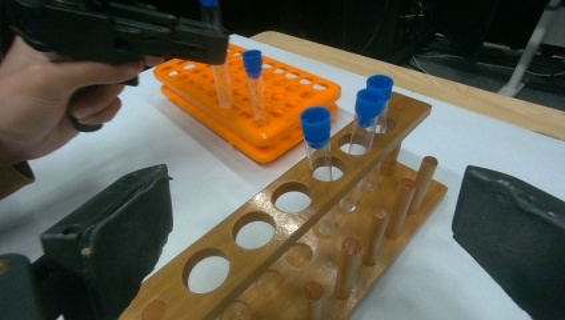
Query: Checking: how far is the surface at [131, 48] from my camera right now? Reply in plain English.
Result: I'd say 196 mm.
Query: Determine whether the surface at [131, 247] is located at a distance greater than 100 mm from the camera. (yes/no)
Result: No.
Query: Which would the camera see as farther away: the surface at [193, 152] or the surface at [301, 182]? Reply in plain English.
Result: The surface at [193, 152] is farther.
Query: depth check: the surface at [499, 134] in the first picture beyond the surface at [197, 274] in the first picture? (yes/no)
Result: Yes.
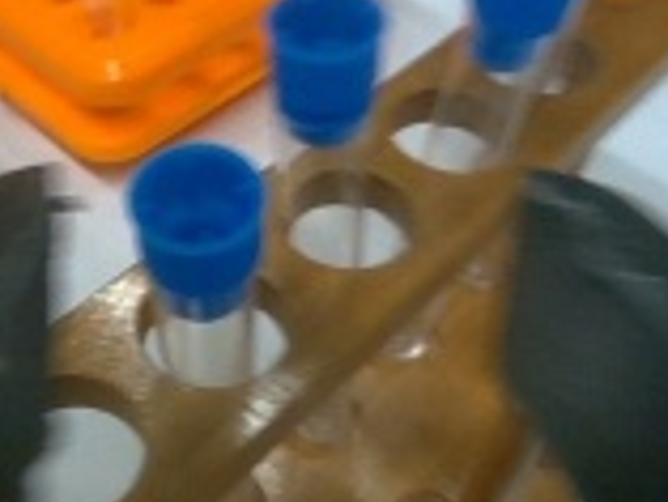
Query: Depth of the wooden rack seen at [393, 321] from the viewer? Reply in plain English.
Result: 146 mm or so.
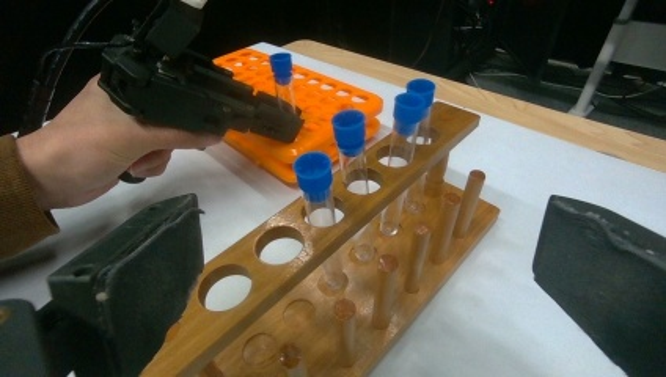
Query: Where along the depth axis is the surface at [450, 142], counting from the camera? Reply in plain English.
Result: Around 215 mm.
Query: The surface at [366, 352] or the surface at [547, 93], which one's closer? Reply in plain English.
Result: Going with the surface at [366, 352].
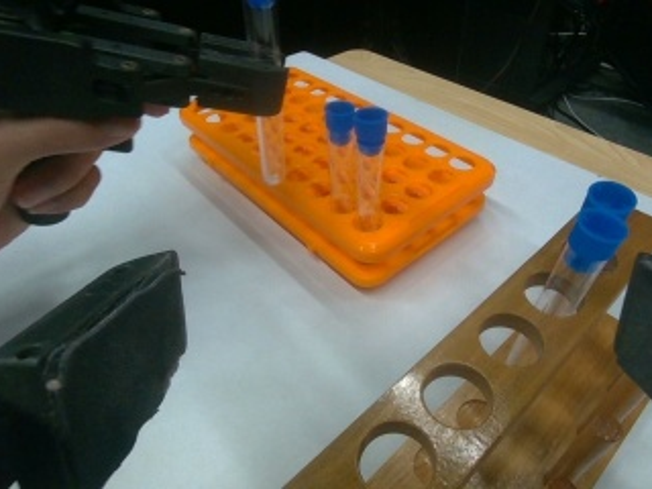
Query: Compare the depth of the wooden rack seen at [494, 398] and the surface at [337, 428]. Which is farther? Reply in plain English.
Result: The surface at [337, 428] is the more distant one.
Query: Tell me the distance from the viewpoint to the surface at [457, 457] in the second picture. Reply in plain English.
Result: Maybe 209 mm.
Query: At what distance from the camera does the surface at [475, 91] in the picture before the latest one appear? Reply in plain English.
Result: About 478 mm.
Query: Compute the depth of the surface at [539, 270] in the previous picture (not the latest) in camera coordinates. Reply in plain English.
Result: About 87 mm from the camera.
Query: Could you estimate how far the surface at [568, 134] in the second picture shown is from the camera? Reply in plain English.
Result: It's roughly 174 mm from the lens.
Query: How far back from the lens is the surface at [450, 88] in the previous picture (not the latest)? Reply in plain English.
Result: The depth is 490 mm.
